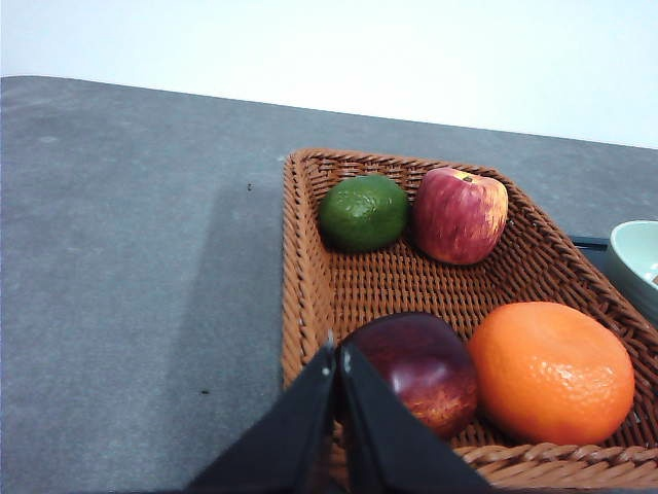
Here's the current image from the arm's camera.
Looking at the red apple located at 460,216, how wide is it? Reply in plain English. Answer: Close to 0.068 m.
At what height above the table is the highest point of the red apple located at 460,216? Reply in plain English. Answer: Its top is 0.080 m up.
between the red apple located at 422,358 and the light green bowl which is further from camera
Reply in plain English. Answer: The farther one is the light green bowl.
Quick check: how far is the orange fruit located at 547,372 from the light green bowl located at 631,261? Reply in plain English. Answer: I'd say 0.221 m.
